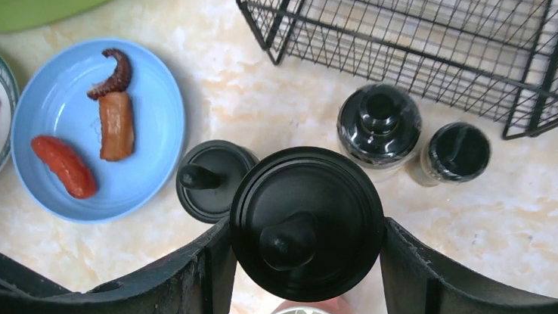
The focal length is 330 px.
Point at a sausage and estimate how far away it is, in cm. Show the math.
Pixel: (57, 154)
Endpoints: (41, 136), (91, 195)
Apparent size = √((91 − 41)² + (195 − 136)²) = 77 px
Physical size ≈ 8.6 cm
Depth = focal length × physical size / apparent size = 330 × 8.6 / 77 = 36.9 cm
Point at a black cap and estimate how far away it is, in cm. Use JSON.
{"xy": [308, 220], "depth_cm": 11.0}
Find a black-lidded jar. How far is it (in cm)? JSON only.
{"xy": [379, 122], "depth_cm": 19.1}
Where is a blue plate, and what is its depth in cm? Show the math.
Pixel: (57, 111)
Endpoints: (32, 196), (164, 64)
Apparent size = √((164 − 32)² + (196 − 64)²) = 187 px
Physical size ≈ 19.8 cm
Depth = focal length × physical size / apparent size = 330 × 19.8 / 187 = 34.9 cm
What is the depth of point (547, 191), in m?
0.31
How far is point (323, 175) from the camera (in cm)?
12.4
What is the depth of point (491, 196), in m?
0.32
